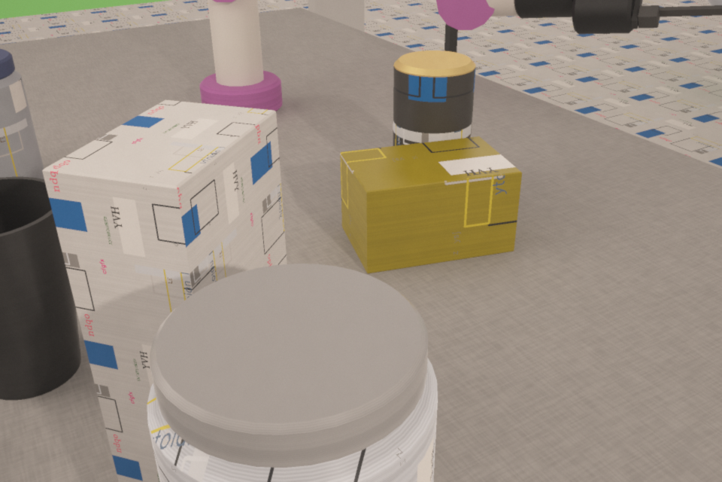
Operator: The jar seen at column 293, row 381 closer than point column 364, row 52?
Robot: yep
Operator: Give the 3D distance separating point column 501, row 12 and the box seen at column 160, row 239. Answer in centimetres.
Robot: 69 cm
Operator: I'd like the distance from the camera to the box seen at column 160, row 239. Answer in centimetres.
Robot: 27 cm
